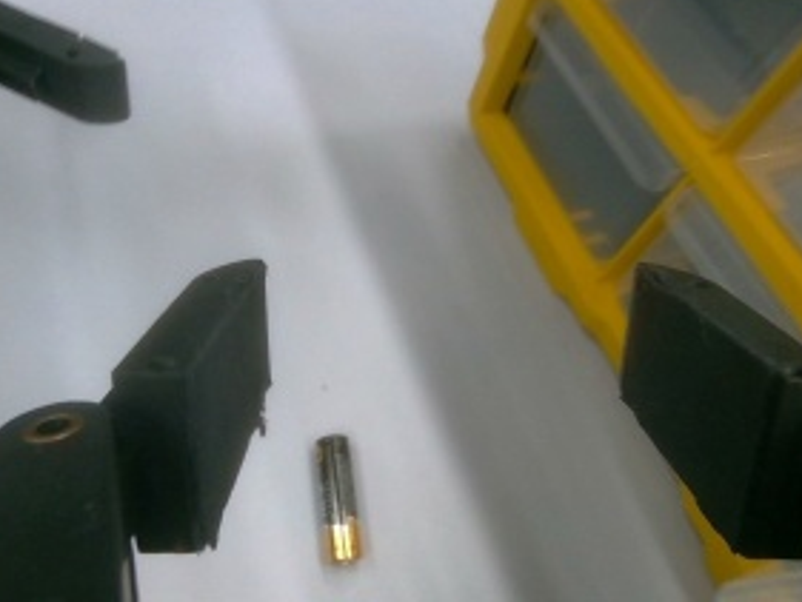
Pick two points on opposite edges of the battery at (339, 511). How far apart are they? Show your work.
Real span ≈ 4.8 cm
Endpoints: (333, 434), (344, 562)
Span in the image = √((344 − 333)² + (562 − 434)²) = 128 px
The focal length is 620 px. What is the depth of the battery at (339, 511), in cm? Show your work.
Distance = focal length × real span ÷ span in the image = 620 × 4.8 ÷ 128 = 23.2 cm
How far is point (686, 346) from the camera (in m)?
0.085
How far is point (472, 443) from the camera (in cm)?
27.8
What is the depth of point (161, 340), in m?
0.075
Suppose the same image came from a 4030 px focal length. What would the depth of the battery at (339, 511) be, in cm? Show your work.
Distance = focal length × real span ÷ span in the image = 4030 × 4.8 ÷ 128 = 151.1 cm
